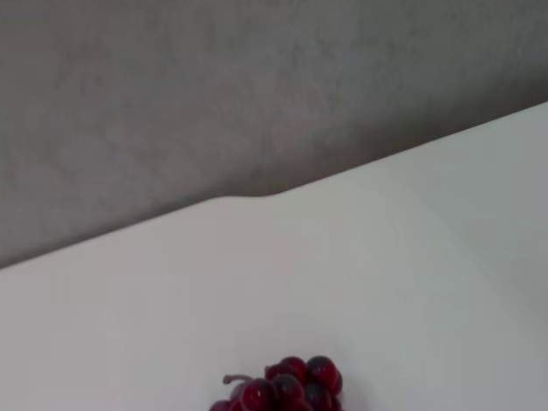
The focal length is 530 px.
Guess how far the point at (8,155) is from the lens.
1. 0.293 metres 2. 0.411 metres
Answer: 2. 0.411 metres
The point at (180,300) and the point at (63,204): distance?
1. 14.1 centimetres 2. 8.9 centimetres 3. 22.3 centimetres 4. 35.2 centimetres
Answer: 1. 14.1 centimetres
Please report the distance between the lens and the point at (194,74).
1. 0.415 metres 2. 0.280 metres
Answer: 1. 0.415 metres
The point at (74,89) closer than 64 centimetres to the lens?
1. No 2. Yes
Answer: 2. Yes
